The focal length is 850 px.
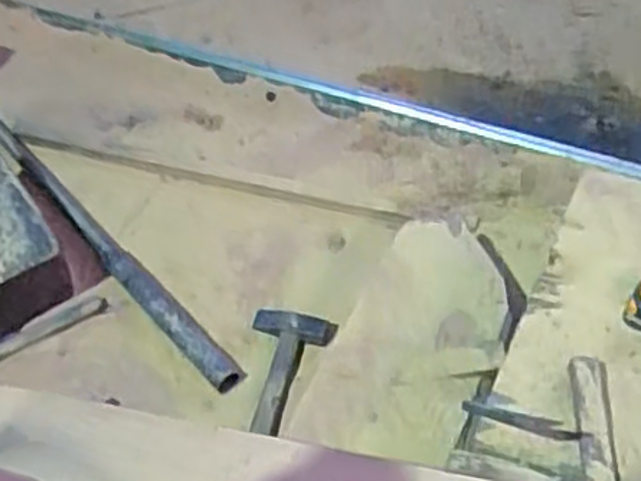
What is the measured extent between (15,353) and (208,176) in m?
0.53

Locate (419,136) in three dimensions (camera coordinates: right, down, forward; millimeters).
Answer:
(218, -229, 1874)

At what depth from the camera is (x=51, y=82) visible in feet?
6.81

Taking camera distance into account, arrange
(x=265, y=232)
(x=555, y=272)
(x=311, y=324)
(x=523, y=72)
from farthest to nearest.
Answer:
1. (x=523, y=72)
2. (x=265, y=232)
3. (x=311, y=324)
4. (x=555, y=272)

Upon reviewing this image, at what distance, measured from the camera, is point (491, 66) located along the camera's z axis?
6.772 feet

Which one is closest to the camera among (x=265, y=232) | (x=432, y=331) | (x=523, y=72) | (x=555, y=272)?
(x=555, y=272)

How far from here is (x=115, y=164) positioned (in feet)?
6.05

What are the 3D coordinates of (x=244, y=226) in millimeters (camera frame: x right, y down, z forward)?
(-156, -28, 1739)

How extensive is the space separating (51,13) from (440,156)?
40.04 inches

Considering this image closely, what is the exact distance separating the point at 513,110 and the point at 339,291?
0.69m

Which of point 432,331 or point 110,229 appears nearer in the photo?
point 432,331

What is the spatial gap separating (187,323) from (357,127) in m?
0.62

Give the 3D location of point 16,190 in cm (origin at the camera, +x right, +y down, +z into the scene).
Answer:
(-58.6, -9.6, 163.3)

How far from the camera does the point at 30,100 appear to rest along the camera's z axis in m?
2.06

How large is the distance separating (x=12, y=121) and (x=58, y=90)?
5.25 inches

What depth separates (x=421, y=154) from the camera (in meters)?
1.86

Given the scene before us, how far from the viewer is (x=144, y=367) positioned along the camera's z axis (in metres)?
1.52

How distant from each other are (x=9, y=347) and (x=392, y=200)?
0.80 m

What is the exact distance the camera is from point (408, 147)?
1875 mm

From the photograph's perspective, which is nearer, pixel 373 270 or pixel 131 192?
pixel 373 270

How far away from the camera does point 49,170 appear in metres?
1.84

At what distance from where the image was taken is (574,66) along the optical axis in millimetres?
2045

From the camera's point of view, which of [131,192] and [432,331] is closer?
[432,331]
